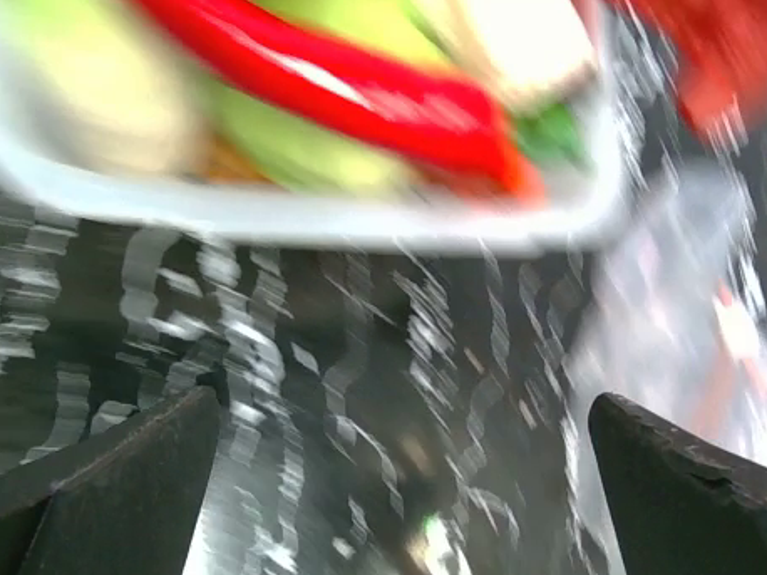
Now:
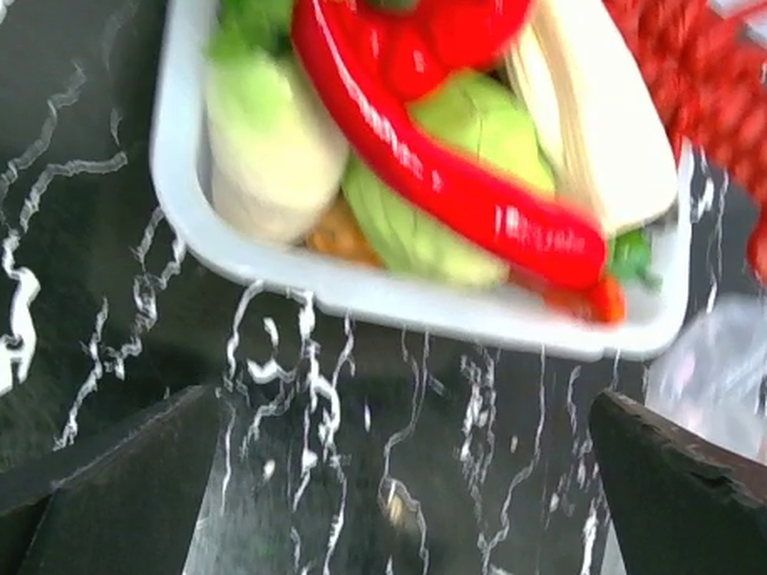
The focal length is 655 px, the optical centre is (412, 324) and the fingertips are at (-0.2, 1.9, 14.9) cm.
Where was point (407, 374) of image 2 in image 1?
[336, 302]
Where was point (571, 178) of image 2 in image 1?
[455, 44]
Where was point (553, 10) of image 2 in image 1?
out of view
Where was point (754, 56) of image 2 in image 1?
out of view
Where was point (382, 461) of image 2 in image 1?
[325, 399]
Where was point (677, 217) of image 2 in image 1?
[599, 78]
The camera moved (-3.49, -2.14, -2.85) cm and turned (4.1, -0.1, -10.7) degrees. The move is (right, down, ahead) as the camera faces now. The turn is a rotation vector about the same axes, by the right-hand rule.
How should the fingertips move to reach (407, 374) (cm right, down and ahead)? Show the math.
Match in image 1: (336, 302)
Lens distortion: small
With the camera's turn undone = (336, 302) rotated by (-4.1, 0.1, 10.7) degrees = (338, 335)
Parallax in x = 338 - 407 = -69 px
Pixels from centre = 338 - 412 = -74 px
Depth = (focal length × move right - pixels from centre × move ahead) / parallax = (655 × (-3.49) - (-74) × (-2.85)) / (-69) = (-2285.95 - 210.9) / (-69) = -2496.85 / (-69) = 36.2 cm
Right of the camera = (x - centre x) × depth / focal length = (407 - 412) × 36.2 / 655 = -0.3 cm
Down from the camera = (y - centre y) × depth / focal length = (374 - 324) × 36.2 / 655 = 2.8 cm
From the fingertips = (right, down, depth) - fingertips = (-0.3, 2.8, 36.2) - (-0.2, 1.9, 14.9) = (-0.1, 0.9, 21.3) cm
Would closing now pinch that exact spot? no
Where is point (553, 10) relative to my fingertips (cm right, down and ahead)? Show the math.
Match in image 1: out of view, so can't triangulate
Depth ≈ 25.3 cm
Right of the camera = (x - centre x) × depth / focal length = (553 - 412) × 25.3 / 655 = 5.4 cm
Down from the camera = (y - centre y) × depth / focal length = (10 - 324) × 25.3 / 655 = -12.1 cm
From the fingertips = (right, down, depth) - fingertips = (5.4, -12.1, 25.3) - (-0.2, 1.9, 14.9) = (5.6, -14.0, 10.4) cm
Would closing now pinch that exact spot? no
